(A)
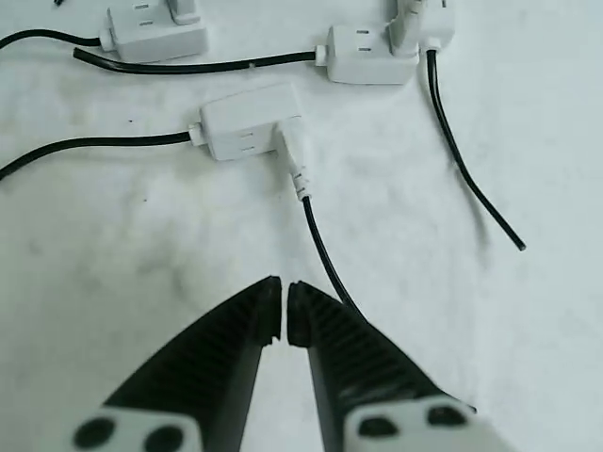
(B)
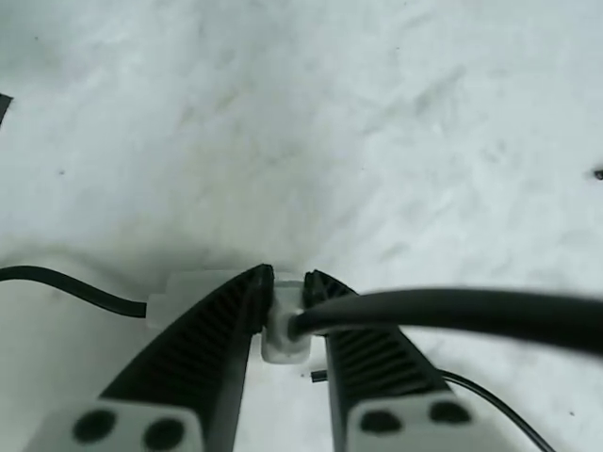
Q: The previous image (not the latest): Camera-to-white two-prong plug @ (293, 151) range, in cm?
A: 20.7 cm
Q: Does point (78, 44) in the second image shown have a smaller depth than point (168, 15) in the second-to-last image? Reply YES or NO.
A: YES
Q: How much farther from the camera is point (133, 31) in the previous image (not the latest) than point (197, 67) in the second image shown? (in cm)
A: 4.9 cm
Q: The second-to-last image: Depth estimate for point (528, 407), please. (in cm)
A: 19.7 cm
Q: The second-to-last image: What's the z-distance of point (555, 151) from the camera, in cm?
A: 24.2 cm
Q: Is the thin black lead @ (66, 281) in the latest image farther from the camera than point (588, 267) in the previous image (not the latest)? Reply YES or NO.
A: NO
